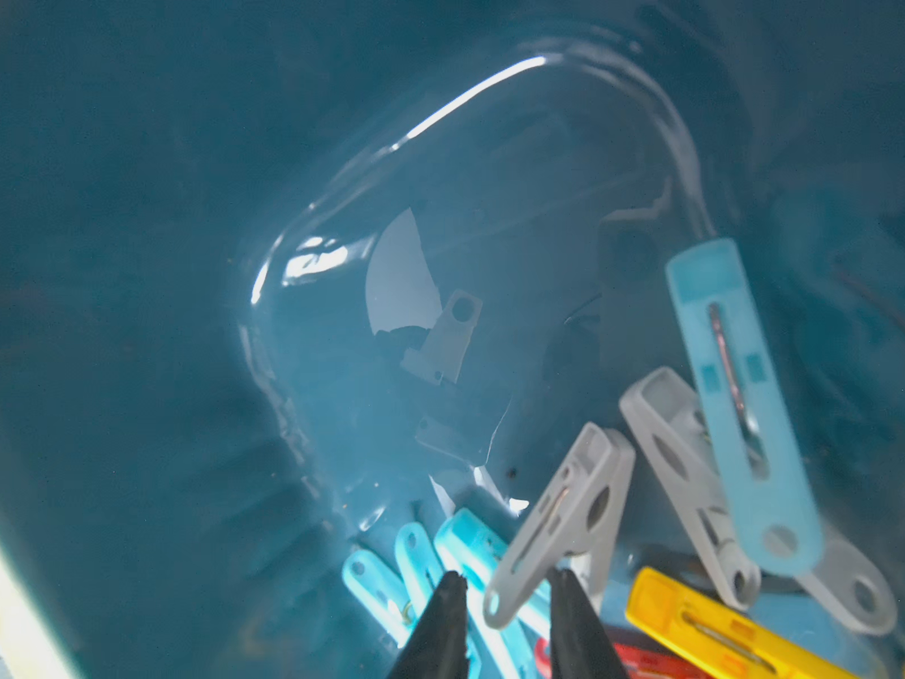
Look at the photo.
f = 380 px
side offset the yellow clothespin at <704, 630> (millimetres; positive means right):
44
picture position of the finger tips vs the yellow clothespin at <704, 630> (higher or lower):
higher
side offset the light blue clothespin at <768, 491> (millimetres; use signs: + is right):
44
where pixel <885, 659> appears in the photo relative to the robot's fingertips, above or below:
below
